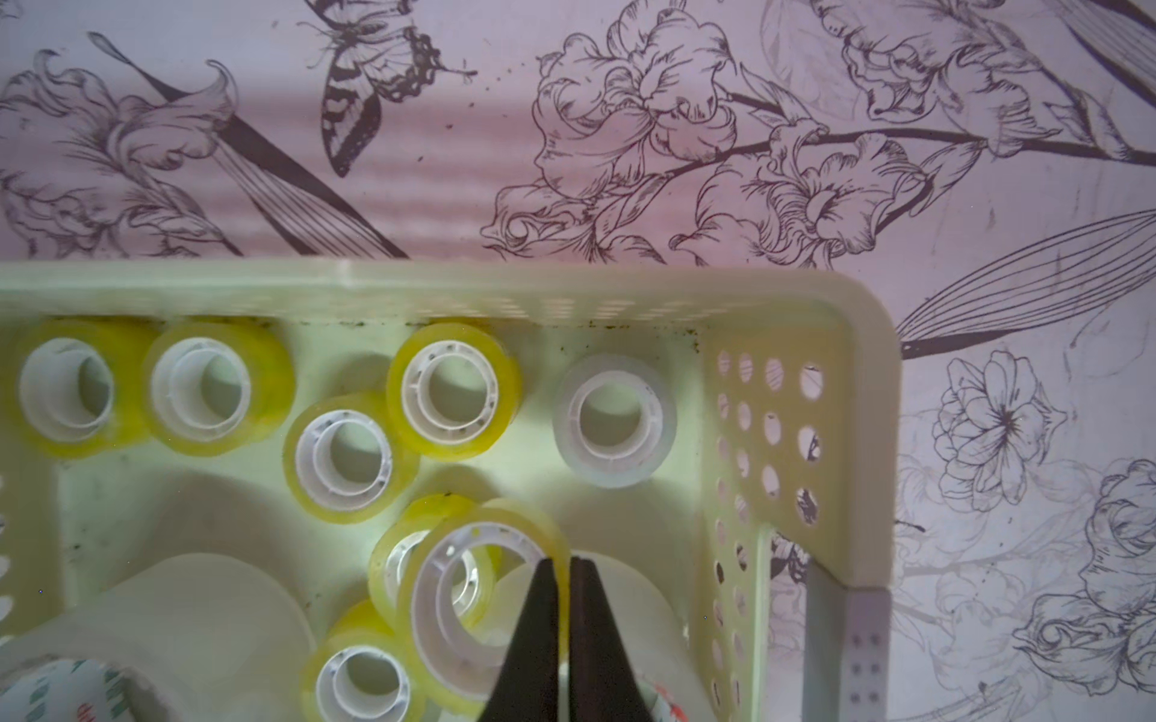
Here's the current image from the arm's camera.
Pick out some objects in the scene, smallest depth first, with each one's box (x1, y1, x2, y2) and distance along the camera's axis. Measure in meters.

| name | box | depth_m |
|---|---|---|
| plastic basket | [0, 260, 900, 722] | 0.113 |
| large white tape roll | [0, 554, 314, 722] | 0.145 |
| clear tape roll | [553, 354, 677, 488] | 0.163 |

